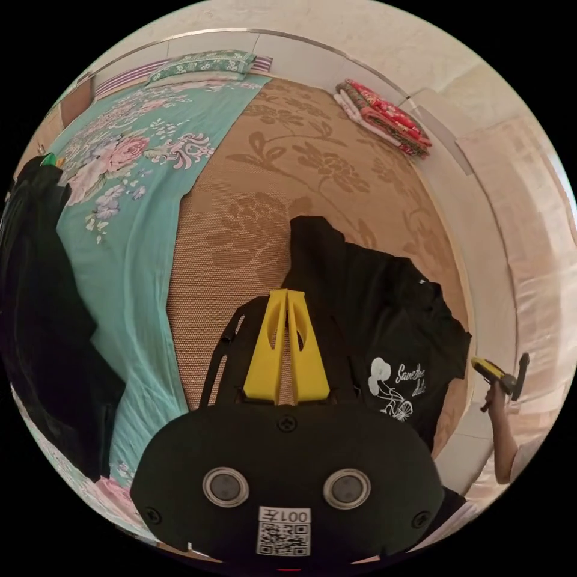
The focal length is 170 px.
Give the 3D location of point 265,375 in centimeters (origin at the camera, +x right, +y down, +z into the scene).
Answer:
(-1.2, 3.6, 6.7)

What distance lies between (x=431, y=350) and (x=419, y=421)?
0.168 meters

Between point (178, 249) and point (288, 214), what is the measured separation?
6.46 inches

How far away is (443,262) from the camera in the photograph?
42.0cm

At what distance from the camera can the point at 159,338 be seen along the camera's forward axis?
0.146 m

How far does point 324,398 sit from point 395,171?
0.704 meters

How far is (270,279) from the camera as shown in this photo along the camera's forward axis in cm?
21.3

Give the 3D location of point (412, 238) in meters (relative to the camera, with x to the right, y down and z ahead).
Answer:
(0.310, -0.140, 0.361)

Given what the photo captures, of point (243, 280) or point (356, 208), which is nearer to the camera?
point (243, 280)

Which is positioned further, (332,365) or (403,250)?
(403,250)

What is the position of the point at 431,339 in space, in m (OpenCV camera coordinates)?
(0.309, 0.105, 0.289)

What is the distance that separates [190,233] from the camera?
0.612 ft

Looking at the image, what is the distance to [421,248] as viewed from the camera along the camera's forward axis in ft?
1.216

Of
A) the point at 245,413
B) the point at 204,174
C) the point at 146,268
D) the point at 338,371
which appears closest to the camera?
the point at 245,413

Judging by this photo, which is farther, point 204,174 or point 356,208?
point 356,208

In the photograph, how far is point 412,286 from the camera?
286 millimetres

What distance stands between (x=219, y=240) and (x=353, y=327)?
0.218 m

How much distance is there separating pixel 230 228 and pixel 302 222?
101 millimetres

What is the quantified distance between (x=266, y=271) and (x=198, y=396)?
17.3cm

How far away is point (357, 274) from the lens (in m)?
0.247

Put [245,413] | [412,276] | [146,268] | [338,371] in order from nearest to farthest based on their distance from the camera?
1. [245,413]
2. [338,371]
3. [146,268]
4. [412,276]

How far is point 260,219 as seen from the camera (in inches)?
8.89

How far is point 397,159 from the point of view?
1.639ft
